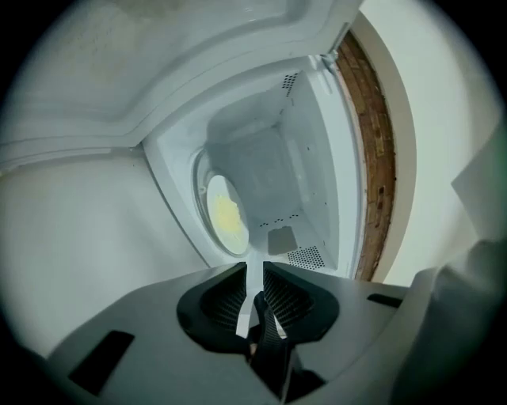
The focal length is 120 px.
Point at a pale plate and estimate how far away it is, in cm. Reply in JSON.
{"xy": [212, 190], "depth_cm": 19.4}
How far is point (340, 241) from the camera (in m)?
0.140
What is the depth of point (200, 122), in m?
0.129
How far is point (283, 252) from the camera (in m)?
0.262
